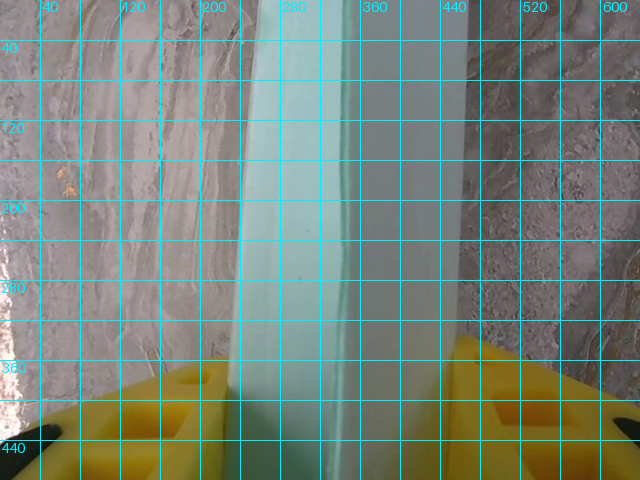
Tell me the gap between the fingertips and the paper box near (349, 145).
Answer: Roughly 47 mm
